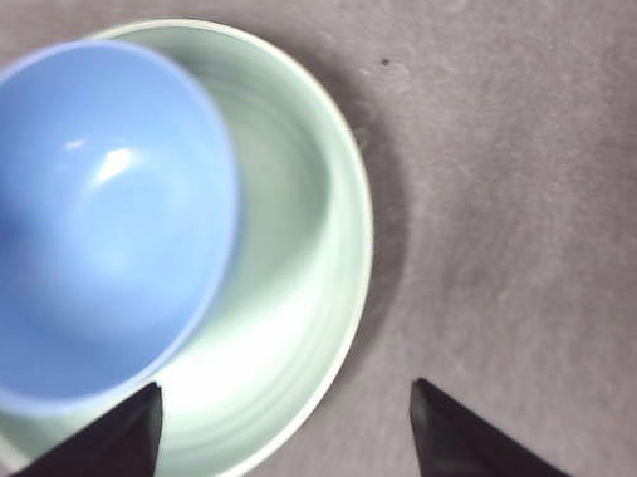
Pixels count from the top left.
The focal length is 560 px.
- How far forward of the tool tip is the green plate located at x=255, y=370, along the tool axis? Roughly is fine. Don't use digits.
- Ten centimetres.
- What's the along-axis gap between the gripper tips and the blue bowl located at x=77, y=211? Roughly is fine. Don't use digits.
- Sixteen centimetres.
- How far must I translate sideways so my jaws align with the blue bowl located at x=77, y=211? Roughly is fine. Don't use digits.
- Ten centimetres left.
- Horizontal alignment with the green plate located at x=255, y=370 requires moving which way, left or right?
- Left.
